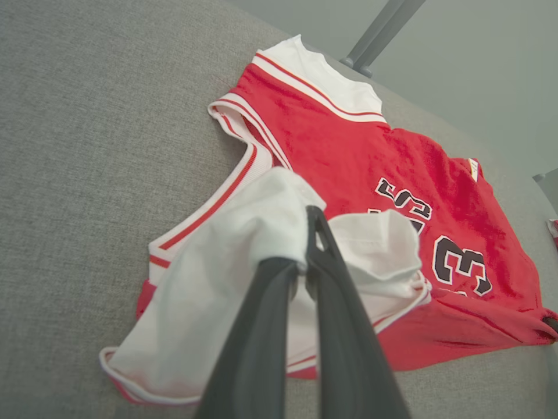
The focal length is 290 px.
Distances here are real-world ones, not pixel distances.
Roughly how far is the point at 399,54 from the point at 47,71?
0.725 m

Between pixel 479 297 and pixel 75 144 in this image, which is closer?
pixel 75 144

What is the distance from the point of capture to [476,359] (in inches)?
9.26

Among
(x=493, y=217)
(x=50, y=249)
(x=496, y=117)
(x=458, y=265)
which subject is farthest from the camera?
(x=496, y=117)

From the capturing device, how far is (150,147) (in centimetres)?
18.1

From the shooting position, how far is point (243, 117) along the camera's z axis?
211mm

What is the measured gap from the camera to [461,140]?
1.447 ft

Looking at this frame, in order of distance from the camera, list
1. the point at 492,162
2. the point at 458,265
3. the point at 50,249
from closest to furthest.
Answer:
1. the point at 50,249
2. the point at 458,265
3. the point at 492,162

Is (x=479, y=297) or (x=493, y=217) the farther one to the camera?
(x=493, y=217)

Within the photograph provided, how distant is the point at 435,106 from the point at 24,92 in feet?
2.996

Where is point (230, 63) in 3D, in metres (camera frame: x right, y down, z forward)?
(-0.043, -0.132, 0.251)

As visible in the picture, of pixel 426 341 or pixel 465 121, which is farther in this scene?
pixel 465 121

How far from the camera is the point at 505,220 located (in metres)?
0.333

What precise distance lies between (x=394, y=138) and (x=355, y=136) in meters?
0.053

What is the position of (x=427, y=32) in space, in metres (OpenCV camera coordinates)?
(0.347, -0.414, 0.615)

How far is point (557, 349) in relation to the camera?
30.5cm

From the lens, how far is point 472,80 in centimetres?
71.8

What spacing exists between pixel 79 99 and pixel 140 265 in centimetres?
11.1

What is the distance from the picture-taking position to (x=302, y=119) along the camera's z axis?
9.63 inches

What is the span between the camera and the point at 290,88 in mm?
249

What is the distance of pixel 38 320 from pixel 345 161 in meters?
0.223

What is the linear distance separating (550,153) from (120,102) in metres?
1.353

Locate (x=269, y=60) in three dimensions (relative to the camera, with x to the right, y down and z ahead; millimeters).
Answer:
(-8, -134, 249)
